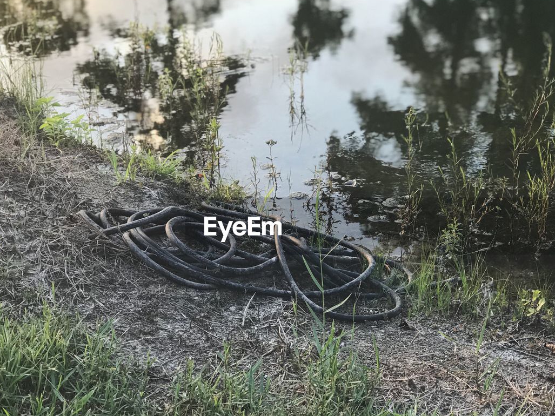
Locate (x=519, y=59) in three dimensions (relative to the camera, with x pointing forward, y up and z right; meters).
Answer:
(7.29, 1.79, 2.92)

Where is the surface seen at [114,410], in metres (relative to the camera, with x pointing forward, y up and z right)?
(2.32, -0.78, -0.63)

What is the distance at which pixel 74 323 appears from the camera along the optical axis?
2.76 metres

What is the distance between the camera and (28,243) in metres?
3.19

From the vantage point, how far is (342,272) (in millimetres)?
3418

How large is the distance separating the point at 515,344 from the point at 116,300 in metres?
1.99

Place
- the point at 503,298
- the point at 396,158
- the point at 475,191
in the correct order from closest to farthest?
the point at 503,298
the point at 475,191
the point at 396,158

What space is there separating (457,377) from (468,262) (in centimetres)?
145

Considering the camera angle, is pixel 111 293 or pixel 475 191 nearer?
pixel 111 293

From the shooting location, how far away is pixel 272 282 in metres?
3.38

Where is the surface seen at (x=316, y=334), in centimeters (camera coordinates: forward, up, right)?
(287, -61, 19)

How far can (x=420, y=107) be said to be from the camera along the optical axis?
6.26 meters

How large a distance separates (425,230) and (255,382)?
2.21m

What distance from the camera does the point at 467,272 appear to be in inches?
152

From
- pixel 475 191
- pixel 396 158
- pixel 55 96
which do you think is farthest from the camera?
pixel 55 96

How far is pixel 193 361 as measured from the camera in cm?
266

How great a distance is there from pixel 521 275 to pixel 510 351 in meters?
1.09

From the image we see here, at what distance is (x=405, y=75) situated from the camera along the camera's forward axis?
7.15 m

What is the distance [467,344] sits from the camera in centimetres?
292

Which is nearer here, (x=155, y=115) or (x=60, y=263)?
(x=60, y=263)

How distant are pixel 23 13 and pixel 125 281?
24.4 feet

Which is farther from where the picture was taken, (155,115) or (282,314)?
(155,115)

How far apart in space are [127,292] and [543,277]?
257 cm
